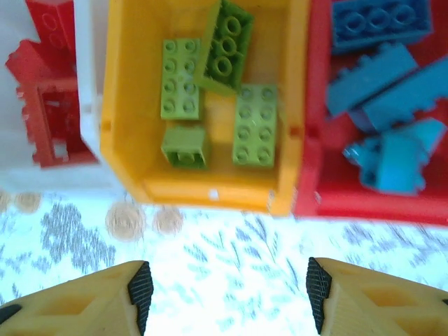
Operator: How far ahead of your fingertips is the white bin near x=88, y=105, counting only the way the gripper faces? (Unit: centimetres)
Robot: about 10.1 cm
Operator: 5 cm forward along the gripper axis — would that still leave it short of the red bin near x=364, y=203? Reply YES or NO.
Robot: YES
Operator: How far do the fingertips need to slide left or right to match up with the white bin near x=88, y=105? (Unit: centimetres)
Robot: left by 8.7 cm
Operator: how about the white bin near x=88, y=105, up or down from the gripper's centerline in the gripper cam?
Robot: up
